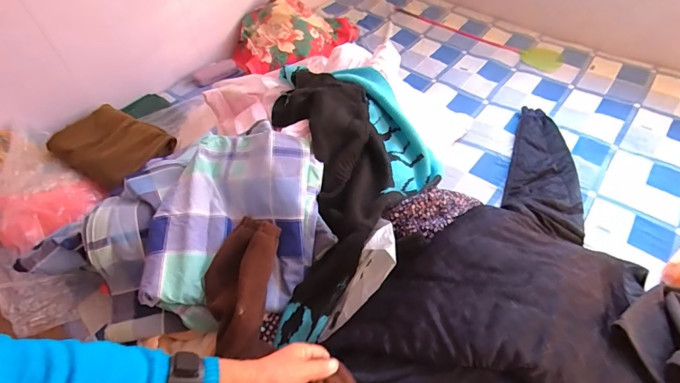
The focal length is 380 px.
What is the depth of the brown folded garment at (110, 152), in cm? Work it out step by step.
Opposite edges: (46, 145), (176, 139)
True size ≈ 38.5 cm
Size in pixels = √((176 − 46)² + (145 − 139)²) = 130 px
Depth = focal length × true size ÷ size in pixels = 380 × 38.5 ÷ 130 = 112.5 cm
